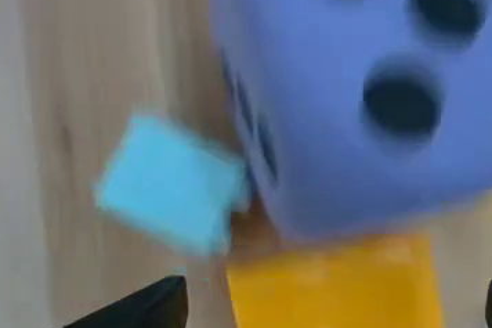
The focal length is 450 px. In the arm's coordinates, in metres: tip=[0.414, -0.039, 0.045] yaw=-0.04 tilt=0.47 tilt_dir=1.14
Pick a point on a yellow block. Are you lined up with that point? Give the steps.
Yellow block: pixel (339, 307)
Spot straight below the gripper: (316, 287)
Offset right in the picture ≈ 0.007 m
Offset up in the picture ≈ -0.007 m
Picture right, in the arm's axes = (cos(yaw), sin(yaw)) = (cos(-0.04), sin(-0.04)) = (0.999, -0.040)
Picture up, in the arm's axes = (-sin(yaw), cos(yaw)) = (0.040, 0.999)
Move = offset right × picture right + offset up × picture up = 0.007 × (0.999, -0.040) + (-0.007) × (0.040, 0.999) = (0.007, -0.007) m
Goal = tip + move = (0.414, -0.039) + (0.007, -0.007) = (0.421, -0.046) m
Distance to move = √(0.007² + (-0.007)²) = 0.010 m
Lined up (within 0.02 m)? 0.010 < 0.02, so yes
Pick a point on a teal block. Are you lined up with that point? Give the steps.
Teal block: pixel (174, 181)
Spot straight below the gripper: (316, 287)
Offset right in the picture ≈ -0.043 m
Offset up in the picture ≈ 0.032 m
Picture right, in the arm's axes = (cos(yaw), sin(yaw)) = (cos(-0.04), sin(-0.04)) = (0.999, -0.040)
Picture up, in the arm's axes = (-sin(yaw), cos(yaw)) = (0.040, 0.999)
Move = offset right × picture right + offset up × picture up = -0.043 × (0.999, -0.040) + 0.032 × (0.040, 0.999) = (-0.042, 0.034) m
Goal = tip + move = (0.414, -0.039) + (-0.042, 0.034) = (0.372, -0.005) m
Distance to move = √((-0.042)² + 0.034²) = 0.054 m
Lined up (within 0.02 m)? 0.054 ≥ 0.02, so no
